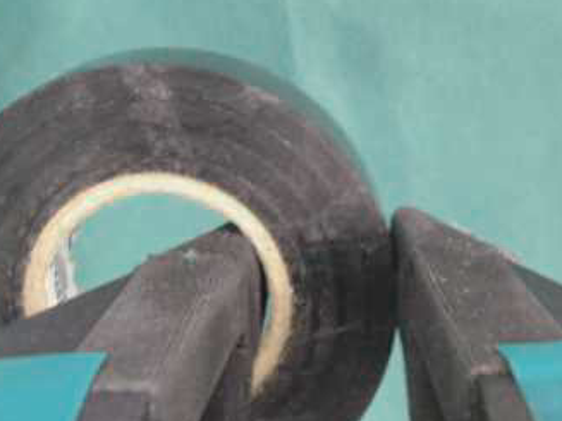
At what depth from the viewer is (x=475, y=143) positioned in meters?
0.252

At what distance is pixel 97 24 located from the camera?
24.8 centimetres

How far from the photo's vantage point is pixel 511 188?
9.96 inches

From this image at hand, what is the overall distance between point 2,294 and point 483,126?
15.1 cm

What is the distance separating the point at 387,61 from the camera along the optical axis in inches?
9.80

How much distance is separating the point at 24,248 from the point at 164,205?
0.116 metres

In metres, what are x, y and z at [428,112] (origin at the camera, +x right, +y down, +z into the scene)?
(0.034, -0.023, 0.251)

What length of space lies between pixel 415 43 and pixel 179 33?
0.176ft

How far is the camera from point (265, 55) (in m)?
0.249

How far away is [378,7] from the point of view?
9.73 inches

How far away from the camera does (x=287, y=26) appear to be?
0.248m

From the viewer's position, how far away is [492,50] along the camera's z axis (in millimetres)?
248

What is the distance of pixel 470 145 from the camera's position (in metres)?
0.252

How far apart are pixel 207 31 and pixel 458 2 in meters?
0.057

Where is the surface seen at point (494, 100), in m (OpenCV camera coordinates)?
(0.049, -0.025, 0.250)

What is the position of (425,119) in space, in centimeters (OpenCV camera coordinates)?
(3.3, -2.1, 25.1)
